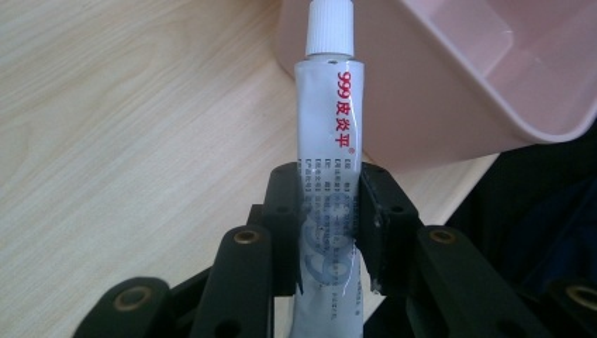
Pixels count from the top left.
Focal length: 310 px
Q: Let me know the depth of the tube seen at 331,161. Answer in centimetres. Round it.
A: Approx. 9 cm.
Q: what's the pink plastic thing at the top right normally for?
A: holding or storing items
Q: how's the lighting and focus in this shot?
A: The light is a bit dim and the picture is slightly soft and grainy, but the main objects are still clear.
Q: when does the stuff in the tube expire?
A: can't tell from the photo
